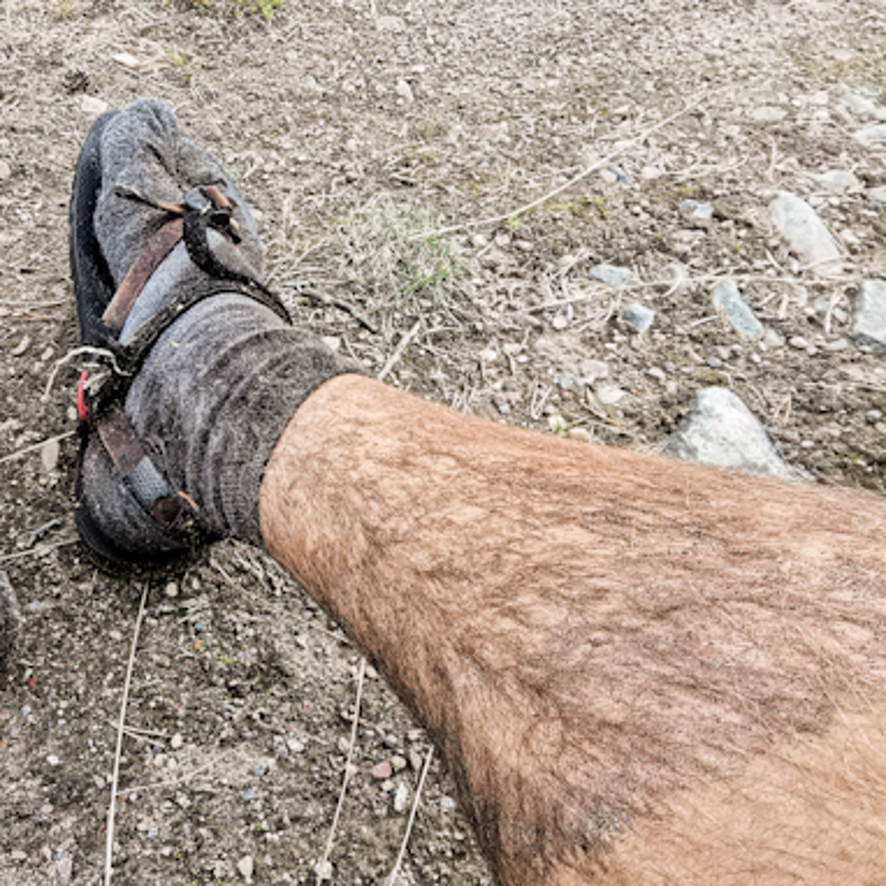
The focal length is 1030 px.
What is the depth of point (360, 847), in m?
0.471
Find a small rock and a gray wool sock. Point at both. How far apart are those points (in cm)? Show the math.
Small rock: at (727, 437), depth ≈ 58.2 cm
Gray wool sock: at (202, 351), depth ≈ 49.1 cm
Offset across the image ≈ 28.7 cm
Depth offset = 58.2 − 49.1 = 9.1 cm
Distance = √(offset across the image² + depth offset²) = √(28.7² + 9.1²) = 30.1 cm
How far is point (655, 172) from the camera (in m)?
0.701
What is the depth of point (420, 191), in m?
0.694
